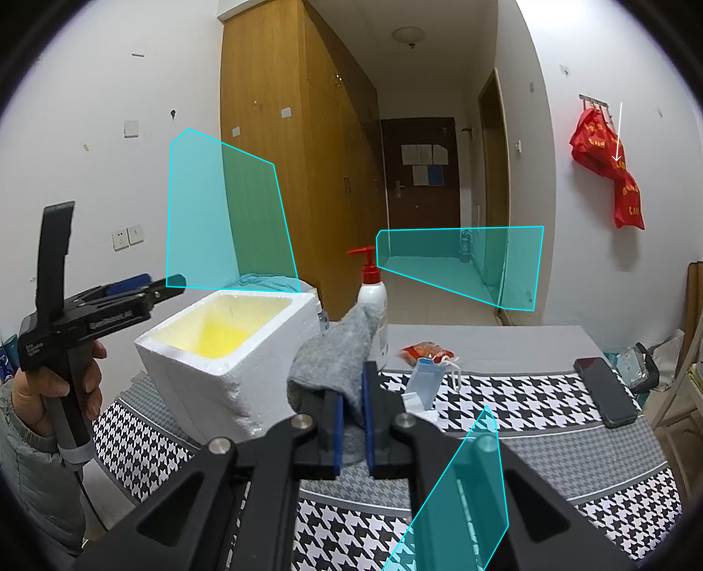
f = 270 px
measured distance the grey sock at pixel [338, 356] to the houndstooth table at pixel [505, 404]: 13.0 inches.
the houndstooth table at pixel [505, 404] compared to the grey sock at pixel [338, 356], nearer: The grey sock.
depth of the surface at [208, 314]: 13.6 inches.
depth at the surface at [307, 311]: 12.1 inches.
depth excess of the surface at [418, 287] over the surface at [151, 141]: 73.6 inches.
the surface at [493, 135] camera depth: 77.6 inches.
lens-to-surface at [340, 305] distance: 76.0 inches.
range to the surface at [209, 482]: 1.9 inches.
